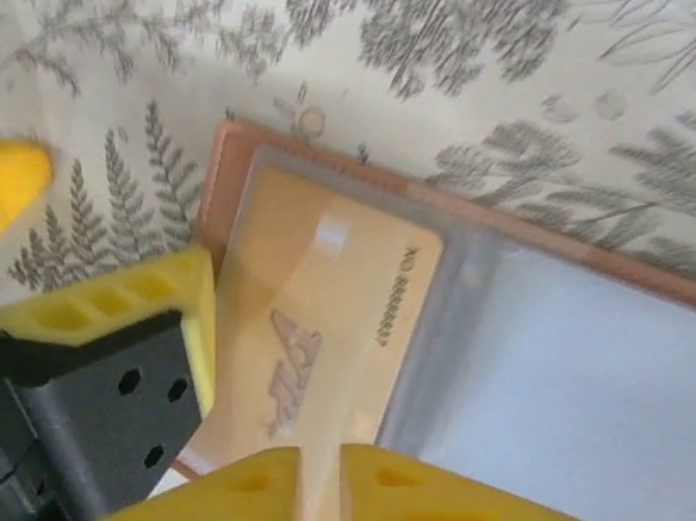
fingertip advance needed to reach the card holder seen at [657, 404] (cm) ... 3.8
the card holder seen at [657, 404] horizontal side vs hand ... right
